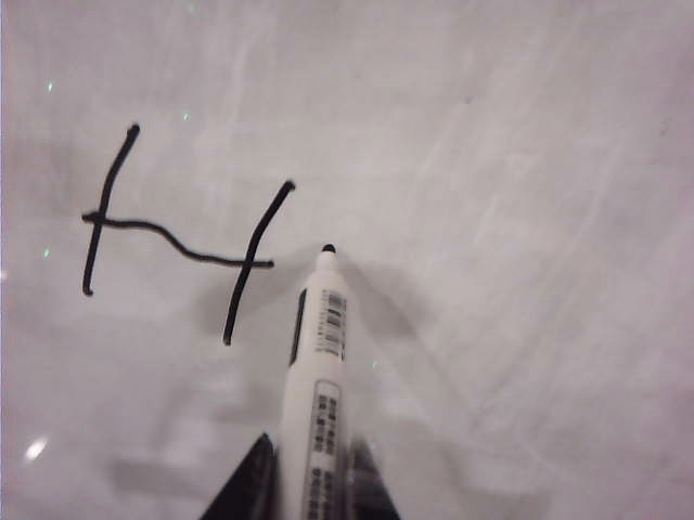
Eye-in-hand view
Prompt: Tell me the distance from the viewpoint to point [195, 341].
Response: 18.9 centimeters

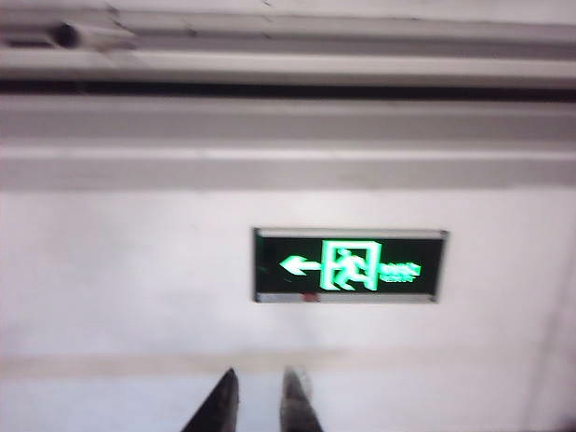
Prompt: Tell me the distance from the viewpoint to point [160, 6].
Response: 37.0 centimeters

